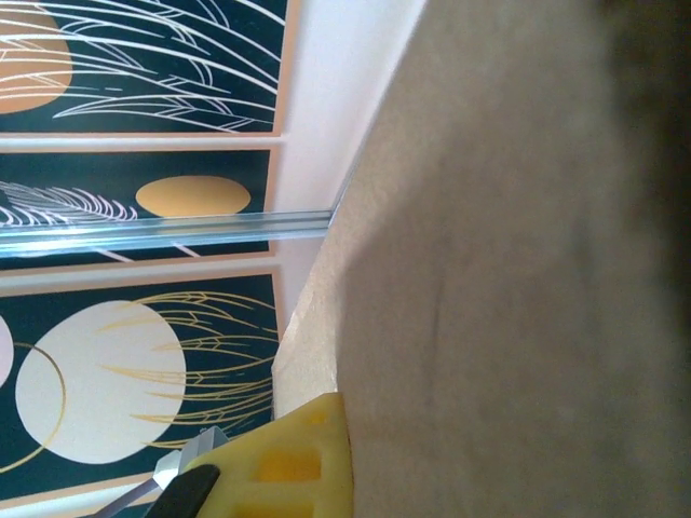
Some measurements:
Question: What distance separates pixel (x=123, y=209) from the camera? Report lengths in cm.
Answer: 70.0 cm.

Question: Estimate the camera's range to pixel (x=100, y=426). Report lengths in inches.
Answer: 26.4 in.

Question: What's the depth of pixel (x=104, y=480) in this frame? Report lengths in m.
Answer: 0.651 m.

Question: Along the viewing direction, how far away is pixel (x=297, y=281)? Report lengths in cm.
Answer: 80.6 cm.

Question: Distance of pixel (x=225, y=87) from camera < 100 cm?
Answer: Yes.

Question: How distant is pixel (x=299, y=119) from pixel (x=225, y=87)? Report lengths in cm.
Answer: 10.4 cm.

